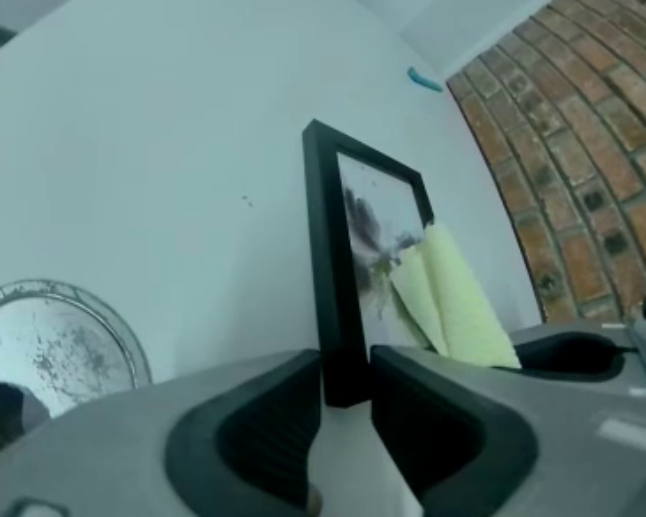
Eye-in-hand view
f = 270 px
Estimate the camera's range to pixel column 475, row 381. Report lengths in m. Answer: 0.075 m, roughly.
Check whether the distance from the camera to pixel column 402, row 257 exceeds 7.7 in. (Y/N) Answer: N.
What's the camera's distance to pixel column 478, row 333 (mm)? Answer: Pixel column 478, row 333 sits about 127 mm away.
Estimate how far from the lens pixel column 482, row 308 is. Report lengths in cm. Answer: It's roughly 12.8 cm from the lens.
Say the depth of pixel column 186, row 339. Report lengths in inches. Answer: Looks like 3.3 in.
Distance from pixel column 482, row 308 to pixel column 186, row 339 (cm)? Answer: Close to 13.6 cm.
